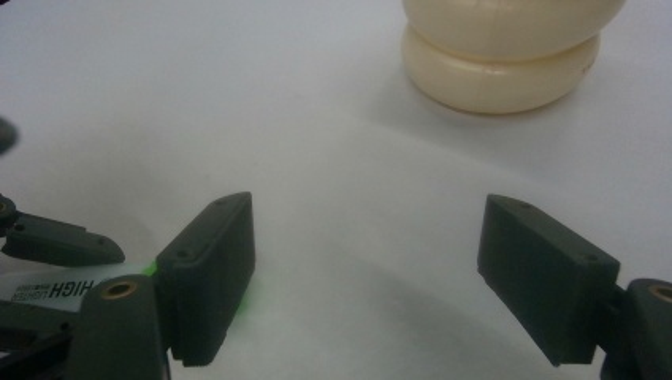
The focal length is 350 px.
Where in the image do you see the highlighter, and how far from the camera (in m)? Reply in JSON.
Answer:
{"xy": [56, 290], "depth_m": 0.147}

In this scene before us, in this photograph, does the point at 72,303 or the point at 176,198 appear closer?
the point at 72,303

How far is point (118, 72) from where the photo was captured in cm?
27.7

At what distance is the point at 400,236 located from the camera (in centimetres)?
15.8

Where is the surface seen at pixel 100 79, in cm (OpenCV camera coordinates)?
(-18.8, -8.8, 27.4)

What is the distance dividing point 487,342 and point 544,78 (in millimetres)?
128

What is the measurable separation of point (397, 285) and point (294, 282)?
0.04 meters

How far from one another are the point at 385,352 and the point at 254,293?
6.1cm

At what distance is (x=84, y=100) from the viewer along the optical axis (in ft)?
0.85

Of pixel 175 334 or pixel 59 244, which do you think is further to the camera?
pixel 59 244

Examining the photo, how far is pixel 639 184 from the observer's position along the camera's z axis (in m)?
0.16

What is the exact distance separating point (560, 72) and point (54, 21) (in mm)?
453

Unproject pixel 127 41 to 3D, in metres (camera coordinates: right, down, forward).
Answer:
(-0.185, -0.132, 0.304)

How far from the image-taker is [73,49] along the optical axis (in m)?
0.31

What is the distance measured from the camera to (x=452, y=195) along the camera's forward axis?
167mm

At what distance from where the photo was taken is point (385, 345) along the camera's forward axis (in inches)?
5.21

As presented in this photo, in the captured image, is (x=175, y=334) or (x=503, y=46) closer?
(x=175, y=334)

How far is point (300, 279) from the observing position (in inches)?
6.03
